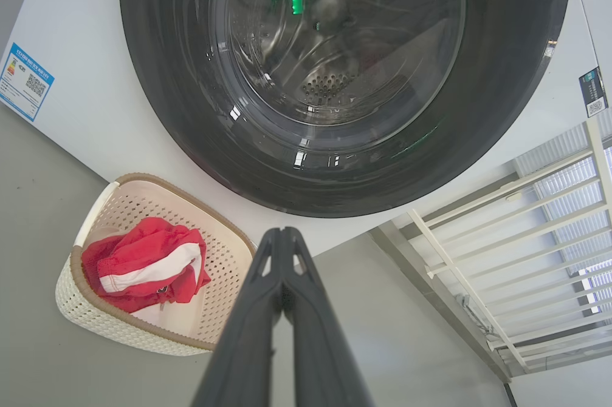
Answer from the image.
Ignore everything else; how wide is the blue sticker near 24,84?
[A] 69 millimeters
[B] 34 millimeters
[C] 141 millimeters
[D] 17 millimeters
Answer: [A] 69 millimeters
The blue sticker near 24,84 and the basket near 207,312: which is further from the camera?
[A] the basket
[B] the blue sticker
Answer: [A] the basket
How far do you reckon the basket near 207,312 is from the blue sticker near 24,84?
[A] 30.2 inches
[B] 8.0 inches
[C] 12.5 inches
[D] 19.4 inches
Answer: [D] 19.4 inches
